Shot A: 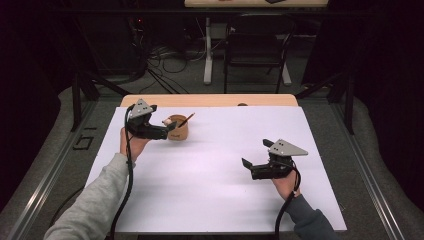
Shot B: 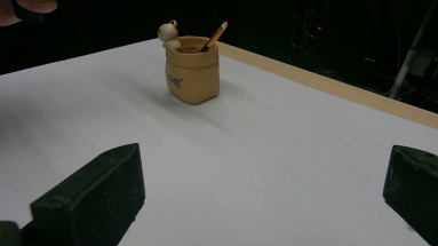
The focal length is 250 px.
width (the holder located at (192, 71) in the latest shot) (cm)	7.5
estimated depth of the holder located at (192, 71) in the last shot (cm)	33.2
